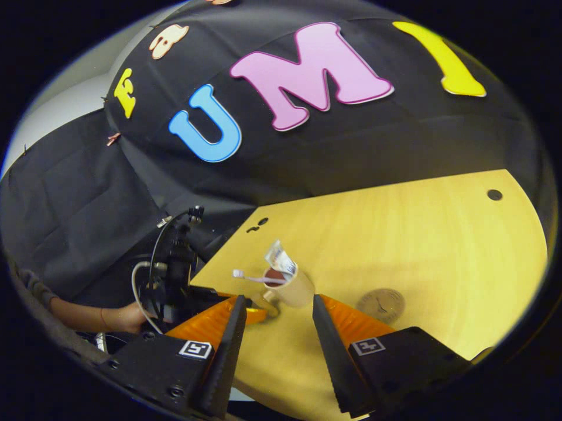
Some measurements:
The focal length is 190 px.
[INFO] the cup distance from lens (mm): 332
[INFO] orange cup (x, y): no orange cup in view
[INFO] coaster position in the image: (380, 305)
